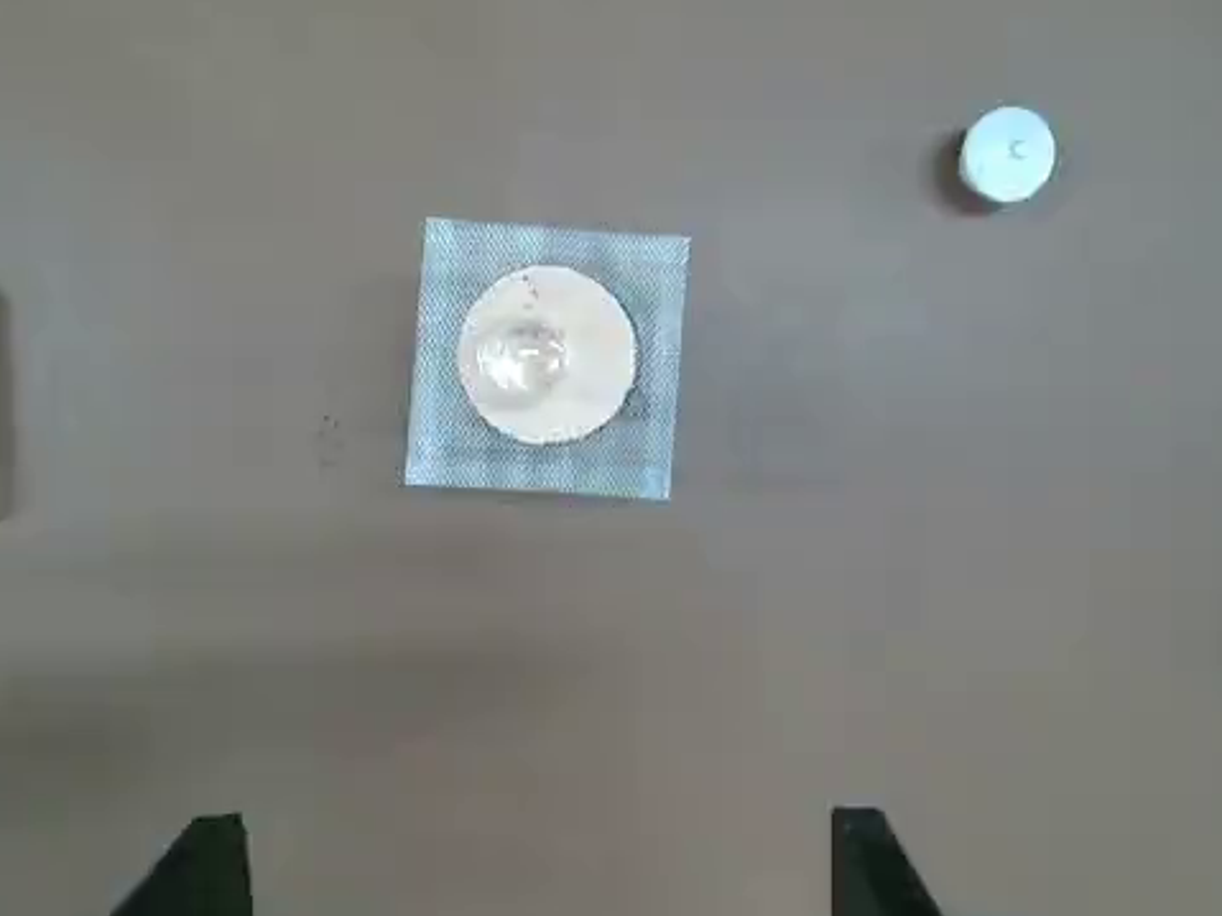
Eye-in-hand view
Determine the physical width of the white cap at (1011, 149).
Approximately 51 mm

